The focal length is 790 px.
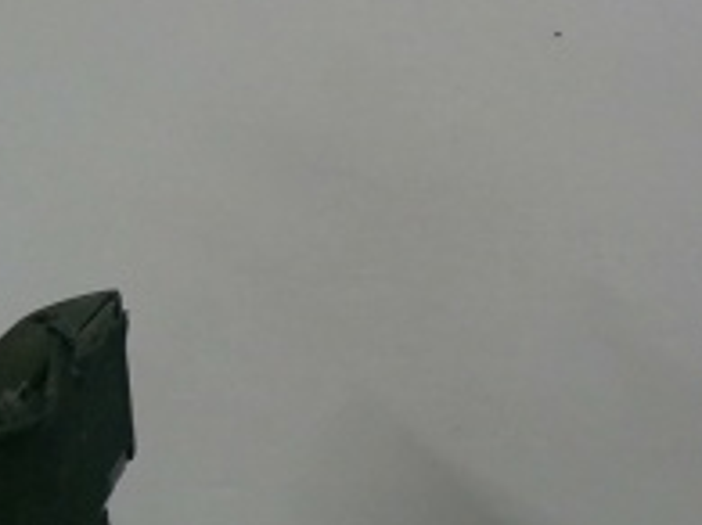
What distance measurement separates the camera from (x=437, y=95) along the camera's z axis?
19.4cm

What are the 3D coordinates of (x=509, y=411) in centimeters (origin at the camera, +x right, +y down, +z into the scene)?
(3.0, 2.8, 14.7)

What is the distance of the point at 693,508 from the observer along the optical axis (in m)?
0.138

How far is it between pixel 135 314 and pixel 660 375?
105mm

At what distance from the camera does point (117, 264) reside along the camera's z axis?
0.533ft

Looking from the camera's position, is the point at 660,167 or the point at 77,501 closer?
the point at 77,501

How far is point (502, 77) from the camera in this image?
0.651 ft

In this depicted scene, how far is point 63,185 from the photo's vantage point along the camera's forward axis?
17.4 cm

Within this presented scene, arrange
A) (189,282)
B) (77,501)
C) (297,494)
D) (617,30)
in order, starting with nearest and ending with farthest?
(77,501)
(297,494)
(189,282)
(617,30)

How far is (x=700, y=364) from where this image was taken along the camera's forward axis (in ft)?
0.507

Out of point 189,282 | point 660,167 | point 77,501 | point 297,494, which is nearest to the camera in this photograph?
point 77,501

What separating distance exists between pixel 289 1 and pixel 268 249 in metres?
0.082

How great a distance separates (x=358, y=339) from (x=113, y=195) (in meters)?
0.064

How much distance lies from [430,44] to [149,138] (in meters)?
0.076

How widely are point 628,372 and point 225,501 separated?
0.081m

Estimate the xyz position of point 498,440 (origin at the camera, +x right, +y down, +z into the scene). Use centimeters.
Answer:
(2.7, 3.3, 14.4)

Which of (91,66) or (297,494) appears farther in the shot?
(91,66)

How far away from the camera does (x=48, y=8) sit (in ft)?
0.679

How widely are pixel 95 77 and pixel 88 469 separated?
0.435 feet

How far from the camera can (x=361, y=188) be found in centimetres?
17.6

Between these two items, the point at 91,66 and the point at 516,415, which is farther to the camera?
the point at 91,66

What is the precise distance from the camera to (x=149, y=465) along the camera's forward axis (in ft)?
0.454

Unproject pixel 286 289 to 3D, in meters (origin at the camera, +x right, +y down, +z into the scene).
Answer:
(-0.013, 0.006, 0.161)
